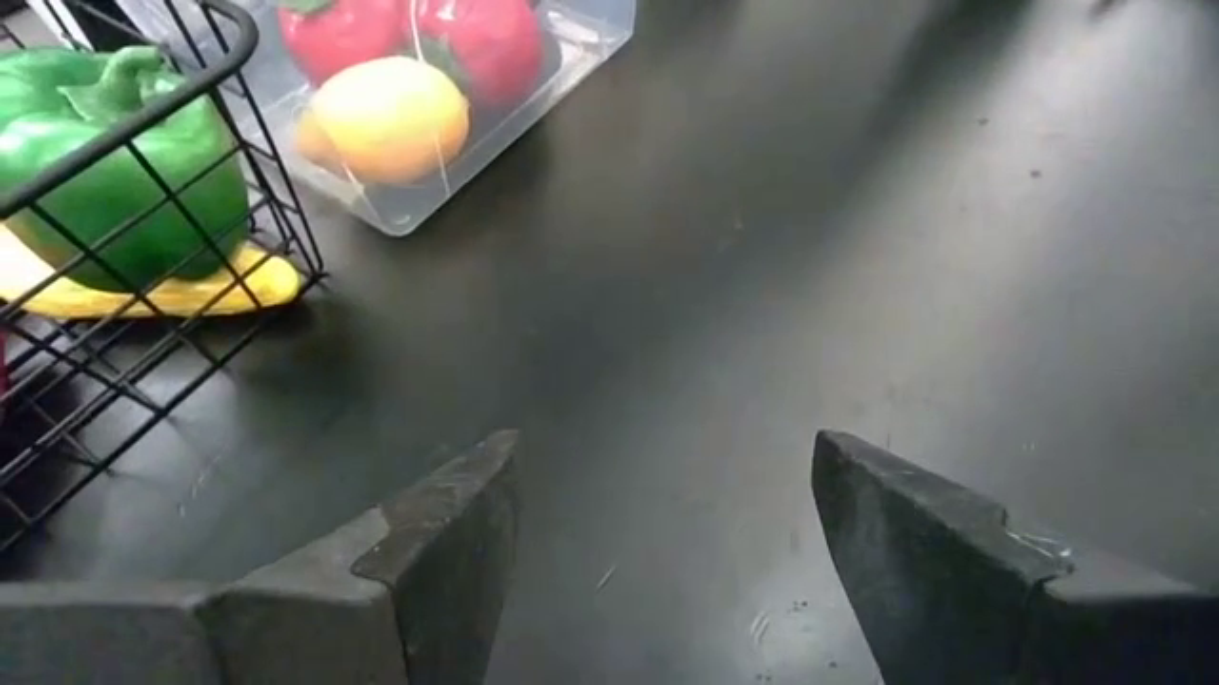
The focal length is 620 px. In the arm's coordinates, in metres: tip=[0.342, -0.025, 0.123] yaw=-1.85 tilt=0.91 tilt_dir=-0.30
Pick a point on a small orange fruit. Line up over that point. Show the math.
Small orange fruit: pixel (383, 124)
Where the gripper would land: (636, 593)
Error right in the image ≈ -0.103 m
Error up in the image ≈ 0.171 m
Image right, in the arm's axes = (cos(yaw), sin(yaw)) = (cos(-1.85), sin(-1.85)) = (-0.276, -0.961)
Image up, in the arm's axes = (-sin(yaw), cos(yaw)) = (0.961, -0.276)
Move = error right × image right + error up × image up = -0.103 × (-0.276, -0.961) + 0.171 × (0.961, -0.276) = (0.193, 0.052) m
New position = tip + move = (0.342, -0.025) + (0.193, 0.052) = (0.535, 0.027) m
Distance to move = √(0.193² + 0.052²) = 0.200 m
Lined up already (within 0.02 m)? 0.200 ≥ 0.02, so no
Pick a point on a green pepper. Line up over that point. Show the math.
Green pepper: pixel (69, 92)
Where the gripper would land: (636, 593)
Error right in the image ≈ -0.185 m
Error up in the image ≈ 0.132 m
Image right, in the arm's axes = (cos(yaw), sin(yaw)) = (cos(-1.85), sin(-1.85)) = (-0.276, -0.961)
Image up, in the arm's axes = (-sin(yaw), cos(yaw)) = (0.961, -0.276)
Move = error right × image right + error up × image up = -0.185 × (-0.276, -0.961) + 0.132 × (0.961, -0.276) = (0.178, 0.141) m
New position = tip + move = (0.342, -0.025) + (0.178, 0.141) = (0.520, 0.116) m
Distance to move = √(0.178² + 0.141²) = 0.227 m
Lined up already (within 0.02 m)? 0.227 ≥ 0.02, so no
